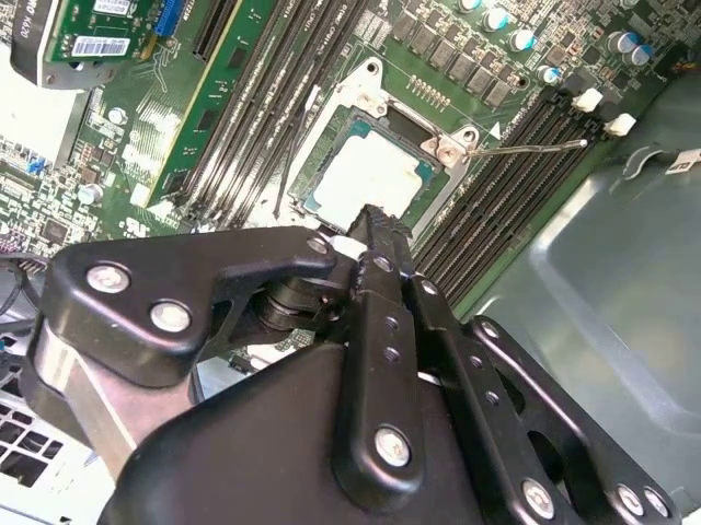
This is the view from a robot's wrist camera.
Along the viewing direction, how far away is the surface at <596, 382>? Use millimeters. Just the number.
156

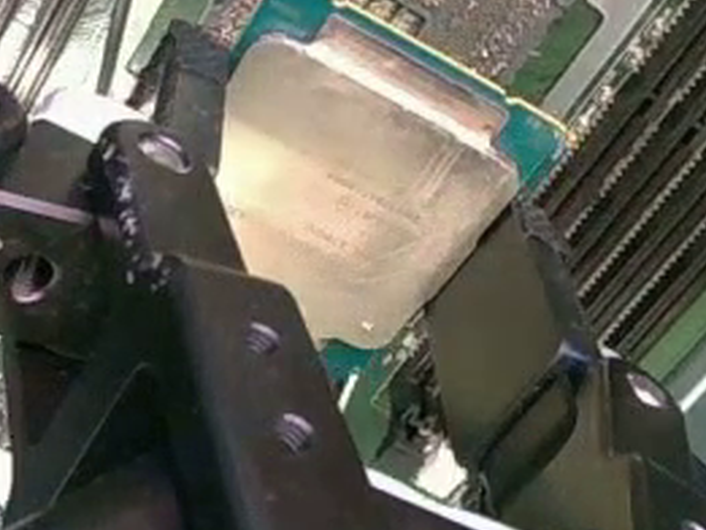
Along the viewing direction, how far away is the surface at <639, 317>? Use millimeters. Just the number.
212

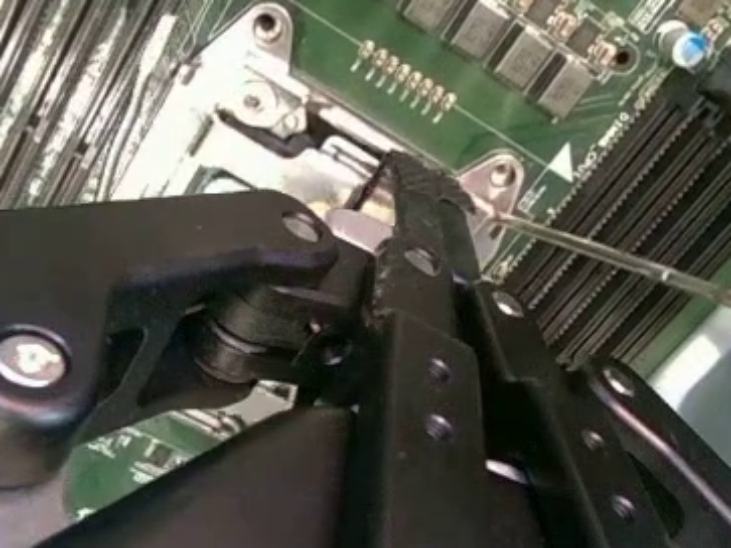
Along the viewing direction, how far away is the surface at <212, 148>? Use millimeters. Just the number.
154

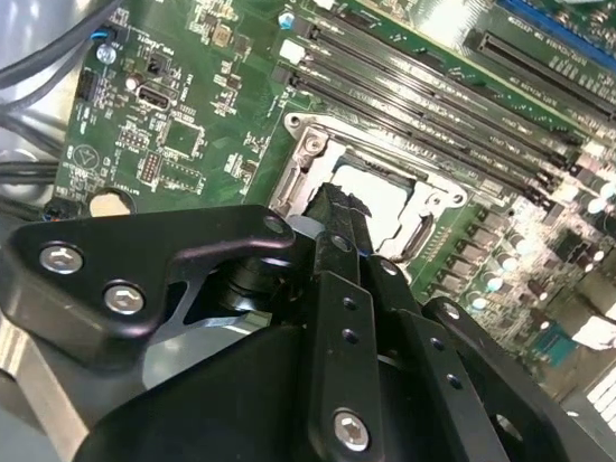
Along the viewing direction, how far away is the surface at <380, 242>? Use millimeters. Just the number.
235

